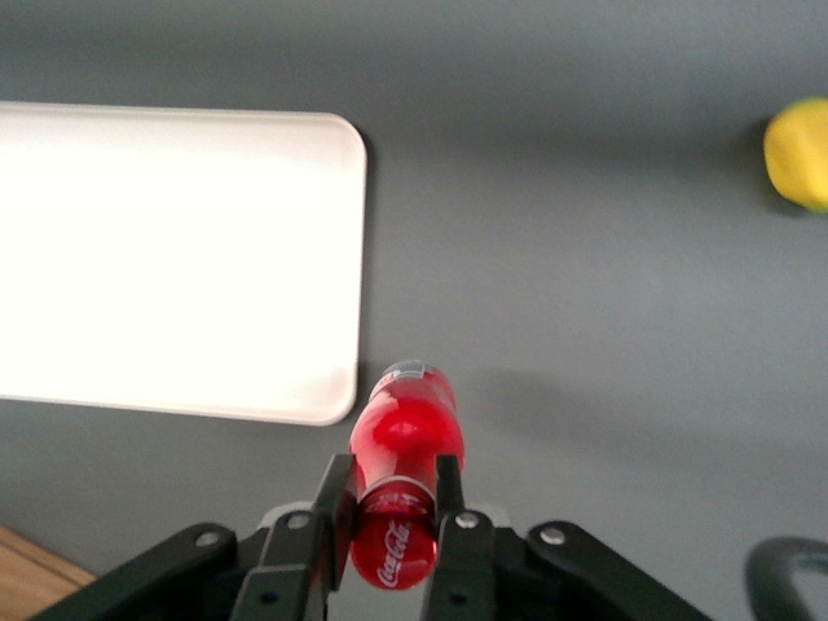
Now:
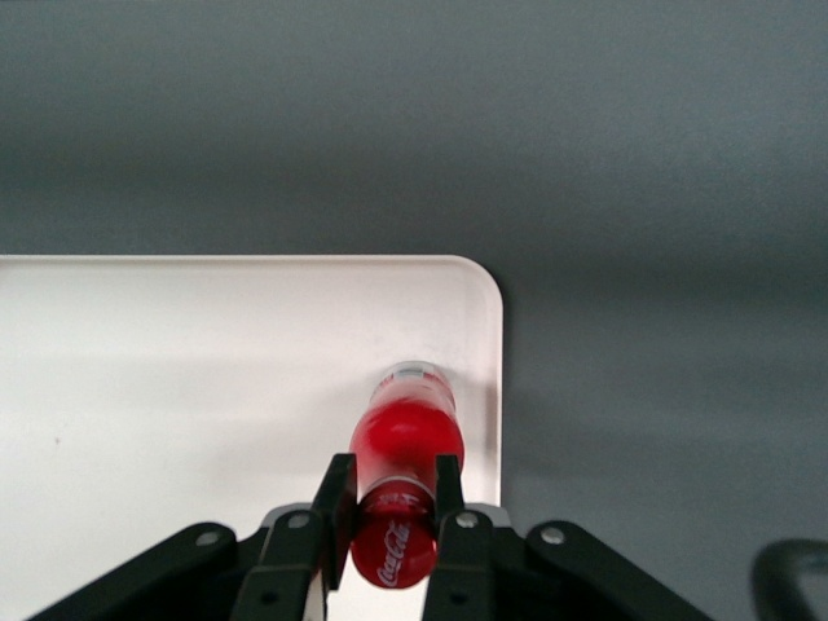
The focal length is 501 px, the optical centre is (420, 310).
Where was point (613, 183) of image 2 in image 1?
[459, 64]
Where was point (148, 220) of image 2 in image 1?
[102, 81]
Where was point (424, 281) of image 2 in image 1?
[311, 136]
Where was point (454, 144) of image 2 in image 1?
[338, 28]
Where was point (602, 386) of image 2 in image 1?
[442, 223]
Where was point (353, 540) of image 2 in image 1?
on the gripper
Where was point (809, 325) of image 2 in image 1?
[602, 183]
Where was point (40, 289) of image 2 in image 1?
[19, 132]
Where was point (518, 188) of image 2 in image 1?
[385, 65]
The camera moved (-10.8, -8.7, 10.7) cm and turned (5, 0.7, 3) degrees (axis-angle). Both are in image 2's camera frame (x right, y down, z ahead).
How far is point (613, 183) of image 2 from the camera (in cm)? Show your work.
Same point in image 1: (459, 64)
Lens distortion: small
Without the rotation = (459, 64) rotated by (-5, -0.7, -3) degrees = (440, 115)
Shift in x = 440 - 613 = -173 px
Pixels from centre = 440 - 420 = 20 px
Depth = (focal length * move right - pixels from centre * move ahead) / shift = (501 * (-10.8) - 20 * 10.7) / (-173) = (-5410.8 - 214) / (-173) = -5624.8 / (-173) = 32.5 cm
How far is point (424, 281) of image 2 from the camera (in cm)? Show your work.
Same point in image 1: (311, 136)
Lens distortion: small
Without the rotation = (311, 136) rotated by (-5, -0.7, -3) degrees = (300, 189)
Shift in x = 300 - 424 = -124 px
Pixels from centre = 300 - 420 = -120 px
Depth = (focal length * move right - pixels from centre * move ahead) / shift = (501 * (-10.8) - (-120) * 10.7) / (-124) = (-5410.8 - (-1284)) / (-124) = -4126.8 / (-124) = 33.3 cm
